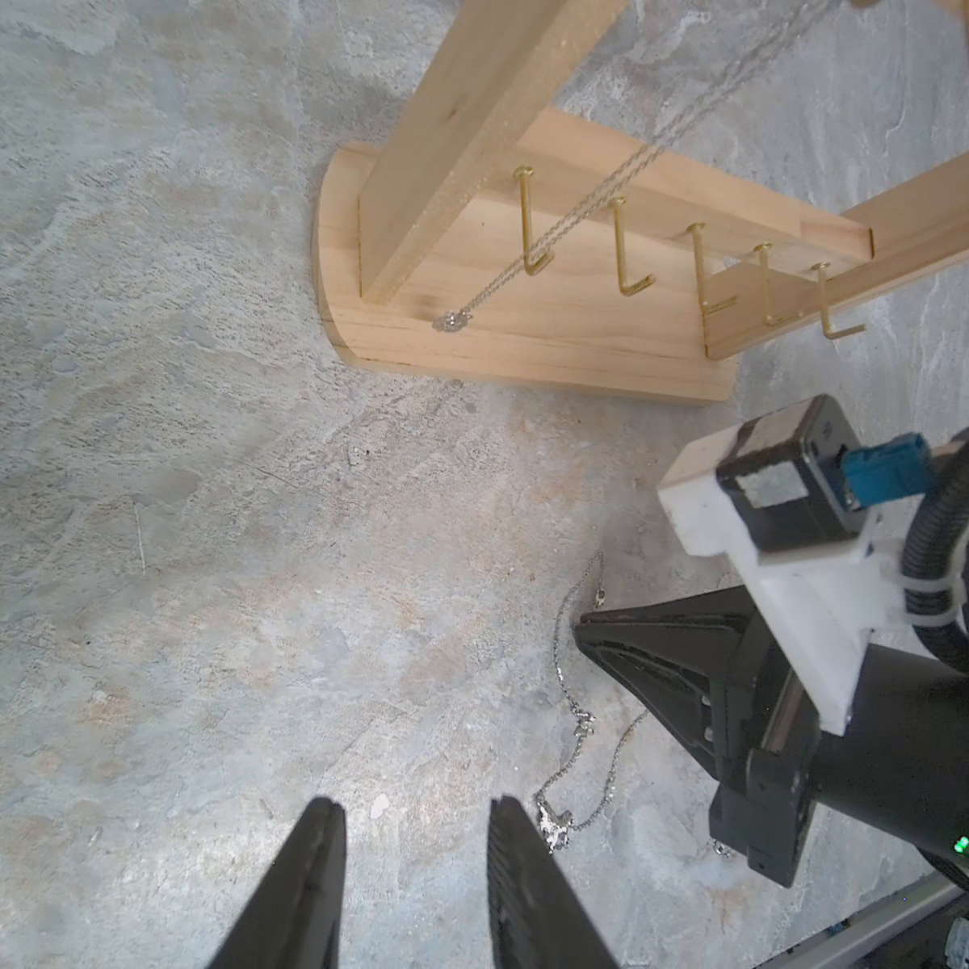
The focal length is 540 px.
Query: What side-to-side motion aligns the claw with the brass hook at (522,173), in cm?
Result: Just about 3.2 cm right.
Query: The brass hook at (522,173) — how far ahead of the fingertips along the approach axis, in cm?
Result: About 12.9 cm, forward only.
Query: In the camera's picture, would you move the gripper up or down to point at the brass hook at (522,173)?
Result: The gripper should go up.
